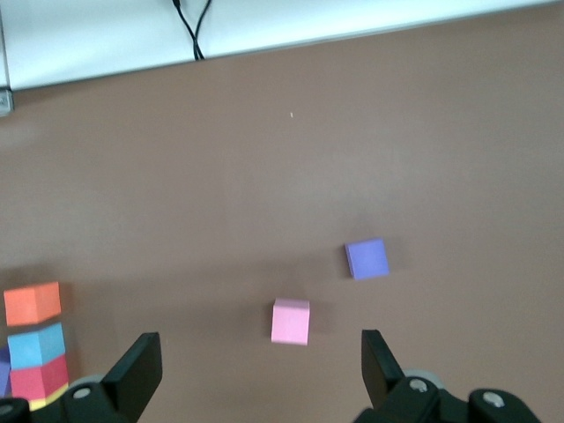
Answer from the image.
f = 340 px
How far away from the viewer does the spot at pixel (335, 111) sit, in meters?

0.646

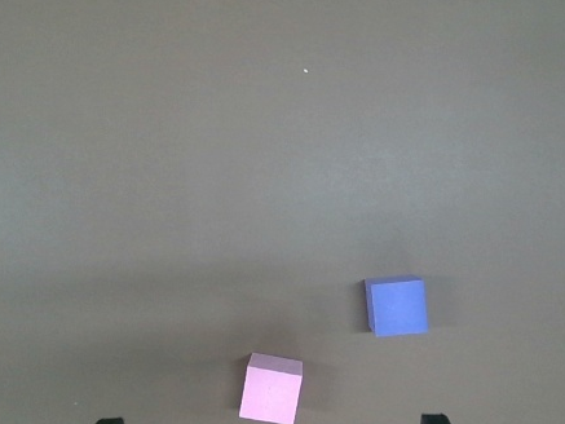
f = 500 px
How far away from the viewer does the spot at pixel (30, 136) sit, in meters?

0.627

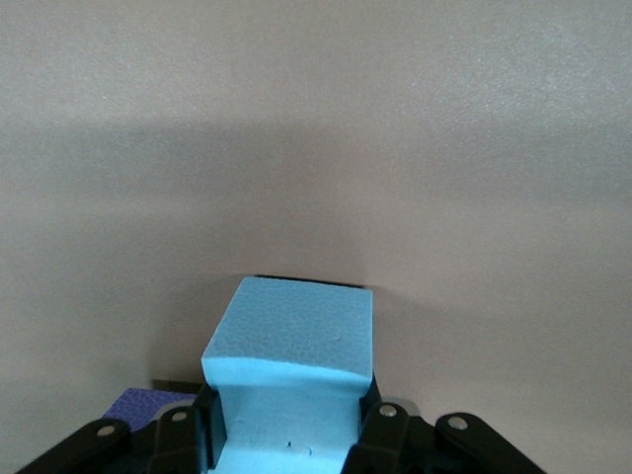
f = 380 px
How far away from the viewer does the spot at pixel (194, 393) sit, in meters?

0.205

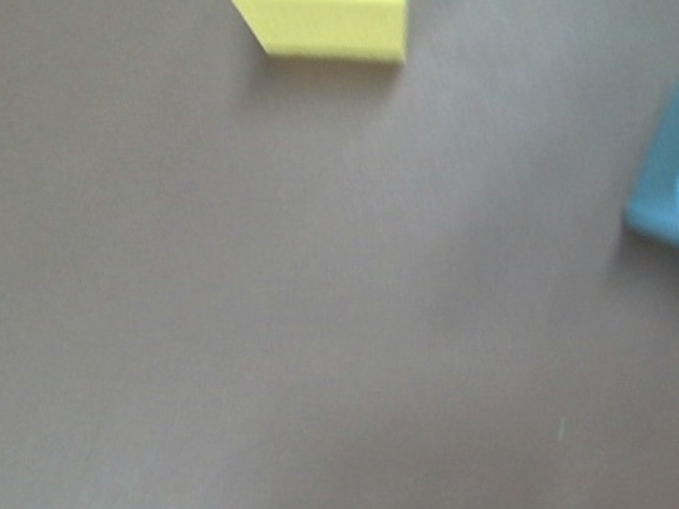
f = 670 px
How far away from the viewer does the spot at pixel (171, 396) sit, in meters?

0.293

